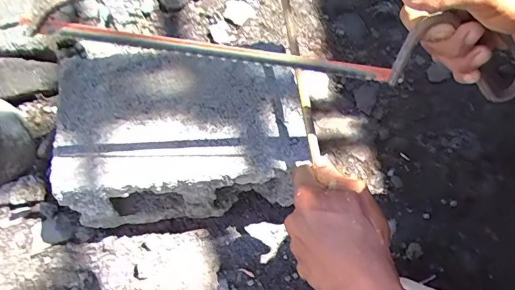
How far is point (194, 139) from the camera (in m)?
0.473
